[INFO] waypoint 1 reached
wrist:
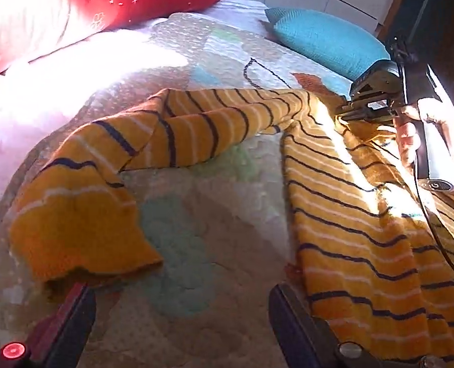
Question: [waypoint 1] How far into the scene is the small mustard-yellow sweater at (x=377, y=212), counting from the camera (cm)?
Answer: 30.5

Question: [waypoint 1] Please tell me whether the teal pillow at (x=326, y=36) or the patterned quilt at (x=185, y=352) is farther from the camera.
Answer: teal pillow

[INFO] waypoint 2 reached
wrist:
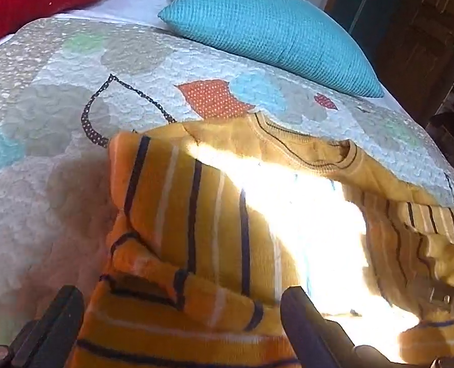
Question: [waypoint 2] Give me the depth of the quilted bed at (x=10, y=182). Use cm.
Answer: 19.8

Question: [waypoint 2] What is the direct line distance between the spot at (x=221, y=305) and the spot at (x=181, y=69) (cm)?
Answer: 33.3

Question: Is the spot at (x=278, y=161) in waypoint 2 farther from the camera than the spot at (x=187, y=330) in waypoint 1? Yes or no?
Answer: Yes.

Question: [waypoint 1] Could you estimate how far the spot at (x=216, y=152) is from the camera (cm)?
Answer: 27.7

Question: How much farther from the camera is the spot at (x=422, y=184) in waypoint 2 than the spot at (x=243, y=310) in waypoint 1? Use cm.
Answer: 25.3

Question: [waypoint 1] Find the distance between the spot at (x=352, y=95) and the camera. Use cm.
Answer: 38.9

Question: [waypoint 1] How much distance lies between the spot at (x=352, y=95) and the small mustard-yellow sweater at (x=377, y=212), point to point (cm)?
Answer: 17.2

